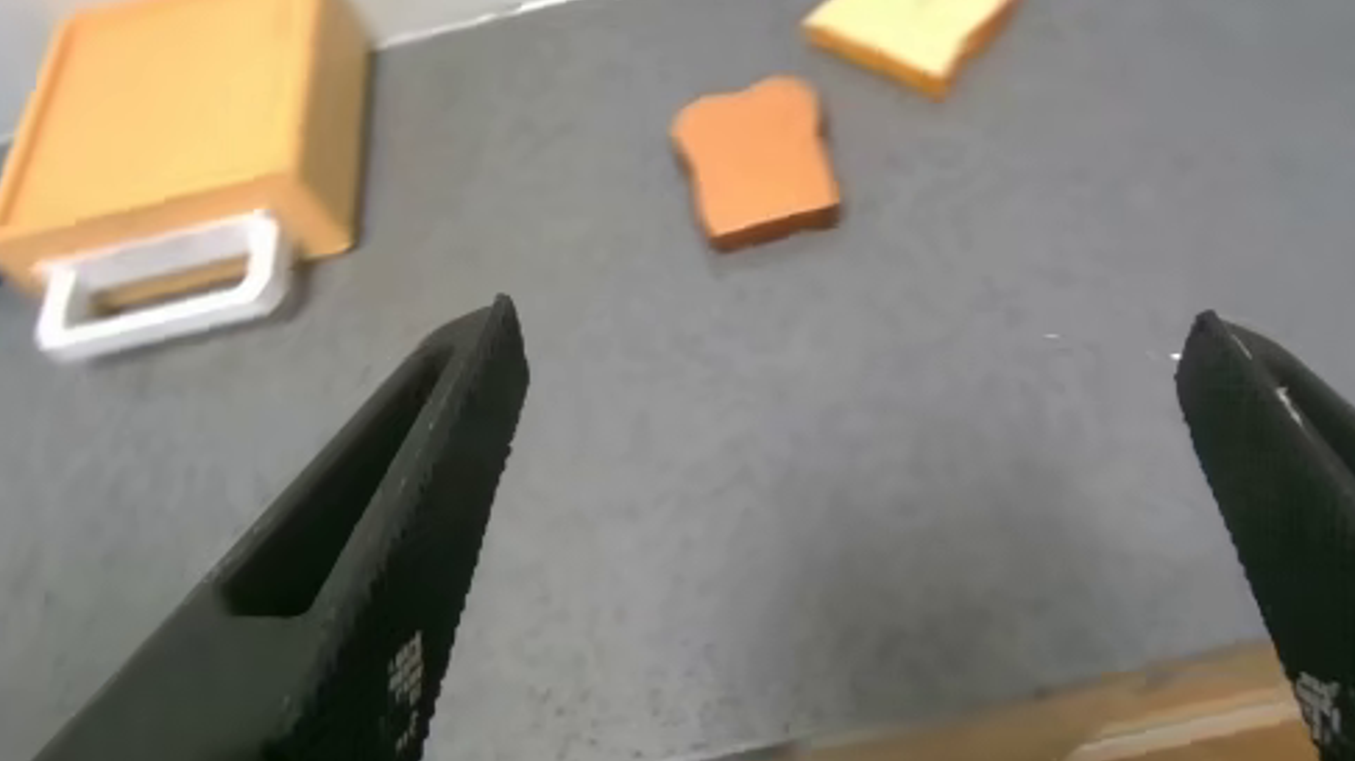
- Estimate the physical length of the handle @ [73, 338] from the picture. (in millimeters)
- About 153 mm.
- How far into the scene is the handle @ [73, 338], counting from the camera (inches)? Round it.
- About 21 in.
